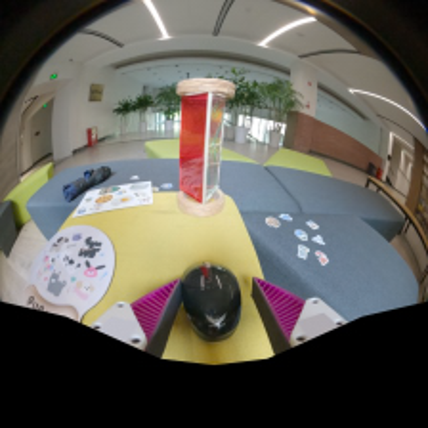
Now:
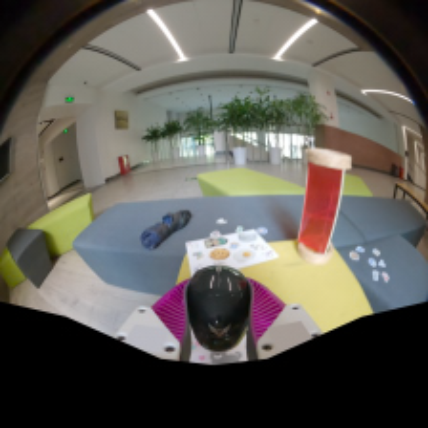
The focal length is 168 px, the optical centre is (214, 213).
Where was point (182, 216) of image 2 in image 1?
[100, 172]
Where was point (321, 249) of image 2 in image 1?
[198, 196]
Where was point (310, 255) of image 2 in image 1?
[186, 203]
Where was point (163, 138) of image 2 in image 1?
[134, 111]
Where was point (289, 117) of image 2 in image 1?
[262, 100]
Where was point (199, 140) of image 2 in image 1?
[168, 115]
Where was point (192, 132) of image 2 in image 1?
[162, 107]
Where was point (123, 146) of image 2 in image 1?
[93, 118]
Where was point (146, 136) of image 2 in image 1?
[117, 109]
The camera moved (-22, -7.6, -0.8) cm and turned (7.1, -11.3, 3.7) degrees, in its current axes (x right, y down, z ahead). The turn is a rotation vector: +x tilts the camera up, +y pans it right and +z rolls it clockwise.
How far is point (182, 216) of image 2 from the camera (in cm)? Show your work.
In image 1: (100, 172)
Lens distortion: too large to triangulate
Depth by eye ~ 63.6 cm
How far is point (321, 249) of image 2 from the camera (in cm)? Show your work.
In image 1: (198, 196)
Lens distortion: too large to triangulate
Depth by eye ~ 32.7 cm
